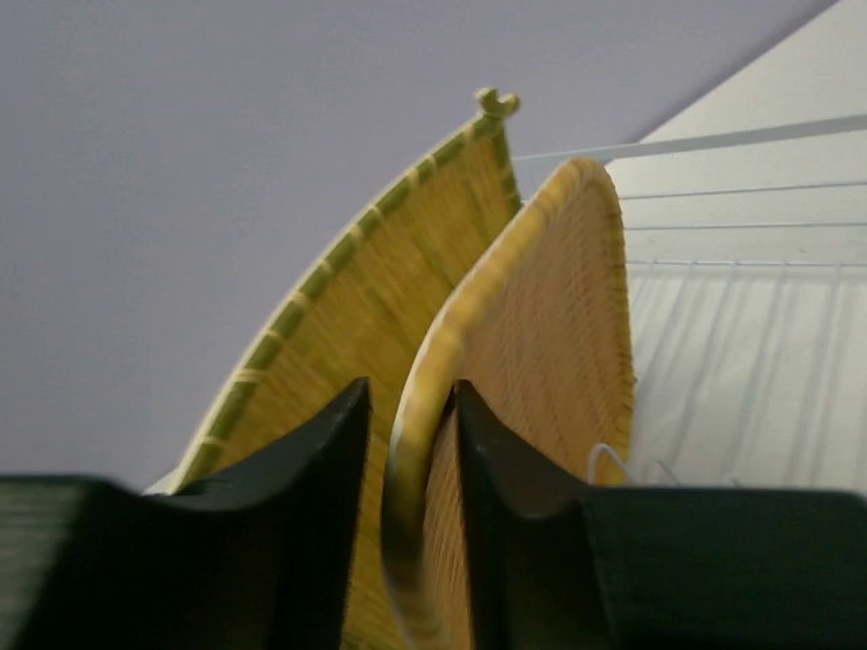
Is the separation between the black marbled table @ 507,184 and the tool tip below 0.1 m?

Not in the image.

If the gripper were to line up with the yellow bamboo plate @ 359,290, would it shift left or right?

left

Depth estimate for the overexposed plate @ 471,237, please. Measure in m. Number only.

No overexposed plate visible.

